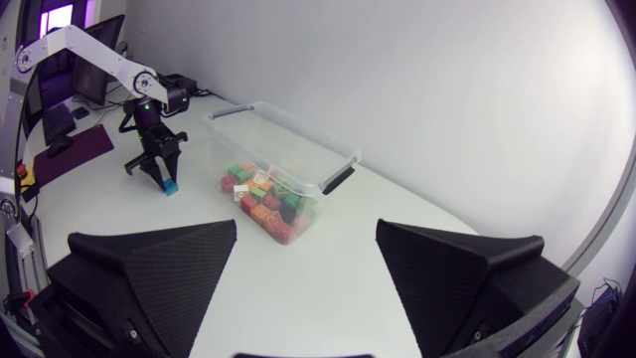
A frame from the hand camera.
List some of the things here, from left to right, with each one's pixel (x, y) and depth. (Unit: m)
red block: [228, 183], 0.453 m
green block: [241, 177], 0.402 m
red block: [247, 203], 0.433 m
green block: [256, 193], 0.395 m
orange block: [259, 213], 0.420 m
red block: [269, 201], 0.381 m
orange block: [270, 223], 0.411 m
clear plastic container: [276, 143], 0.540 m
green block: [279, 191], 0.350 m
red block: [282, 232], 0.401 m
green block: [293, 200], 0.343 m

